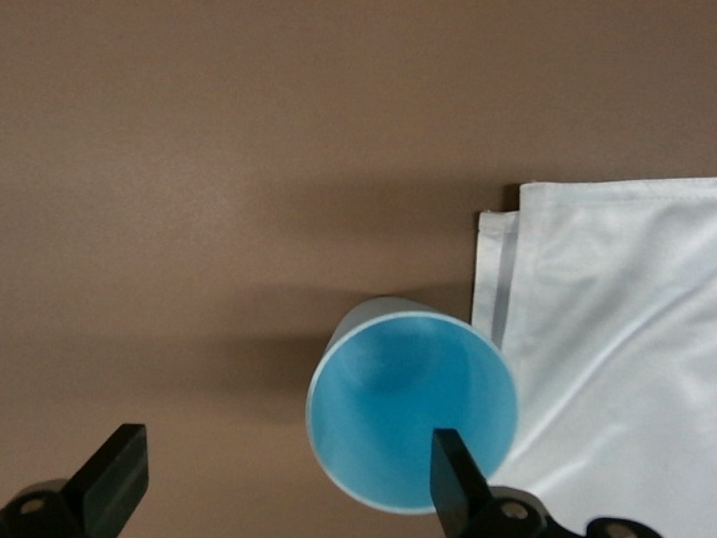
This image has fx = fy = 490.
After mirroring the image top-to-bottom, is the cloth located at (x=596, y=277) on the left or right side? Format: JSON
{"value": "right"}

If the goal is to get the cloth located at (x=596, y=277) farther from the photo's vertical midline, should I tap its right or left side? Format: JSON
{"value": "left"}

